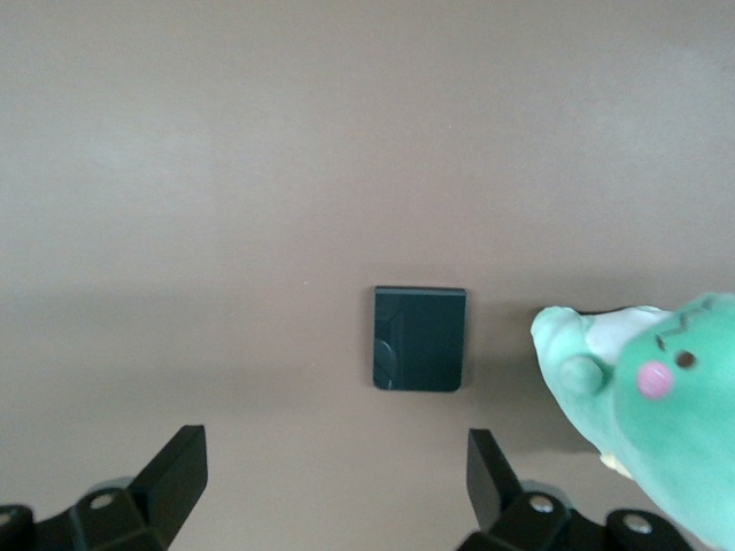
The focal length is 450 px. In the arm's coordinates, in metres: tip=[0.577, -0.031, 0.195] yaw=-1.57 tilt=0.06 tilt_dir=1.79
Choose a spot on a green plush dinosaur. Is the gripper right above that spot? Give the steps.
Green plush dinosaur: at (641, 378)
Spot straight below the gripper: (369, 317)
Error right in the image ≈ 0.144 m
Error up in the image ≈ 0.000 m
Image right, in the arm's axes = (cos(yaw), sin(yaw)) = (cos(-1.57), sin(-1.57)) = (0.001, -1.000)
Image up, in the arm's axes = (-sin(yaw), cos(yaw)) = (1.000, 0.001)
Move = error right * image right + error up * image up = 0.144 * (0.001, -1.000) + 0.000 * (1.000, 0.001) = (0.000, -0.144) m
New position = tip + move = (0.577, -0.031) + (0.000, -0.144) = (0.577, -0.175) m
Distance to move = sqrt(0.000^2 + (-0.144)^2) = 0.144 m
Lined up (within 0.02 m)? 0.144 >= 0.02, so no
